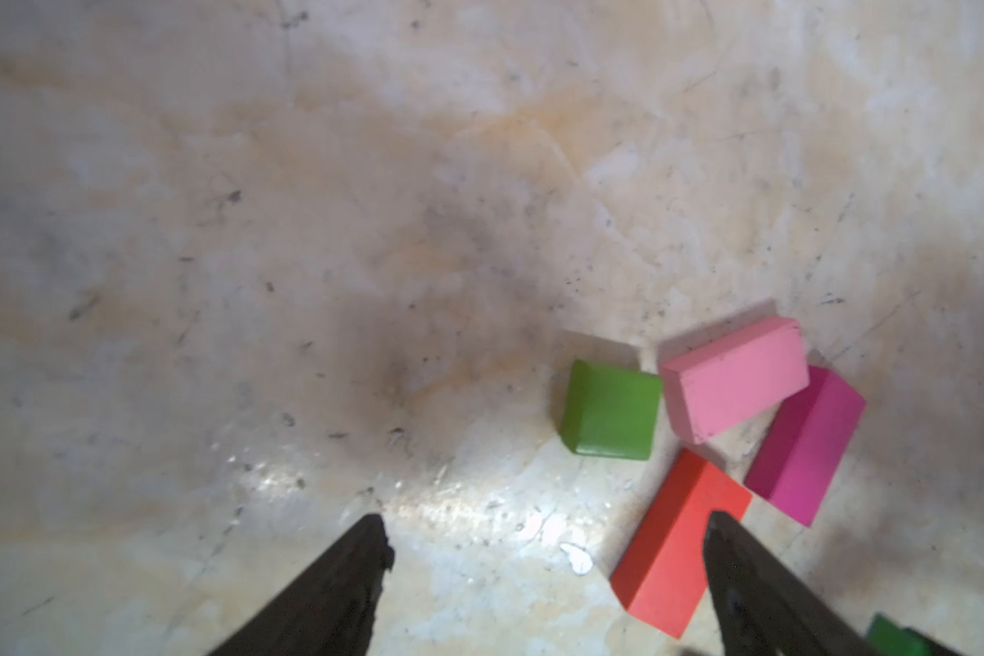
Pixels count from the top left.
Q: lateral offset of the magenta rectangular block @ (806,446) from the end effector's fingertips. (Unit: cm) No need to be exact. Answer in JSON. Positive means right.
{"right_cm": 11}
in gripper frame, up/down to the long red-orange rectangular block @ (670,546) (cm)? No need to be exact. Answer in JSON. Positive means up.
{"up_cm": -5}
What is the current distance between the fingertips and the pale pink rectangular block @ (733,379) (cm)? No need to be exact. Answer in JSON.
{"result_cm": 9}
